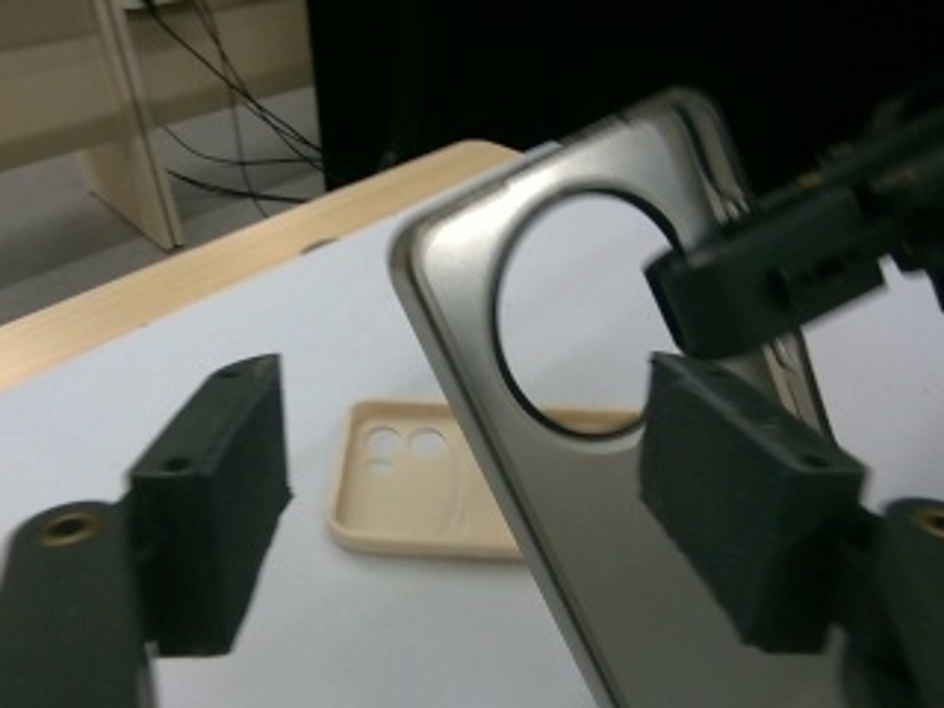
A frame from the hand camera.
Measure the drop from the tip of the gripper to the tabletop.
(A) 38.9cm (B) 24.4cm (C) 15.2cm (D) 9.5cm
(C)

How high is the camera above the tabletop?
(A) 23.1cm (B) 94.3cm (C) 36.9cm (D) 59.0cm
(A)

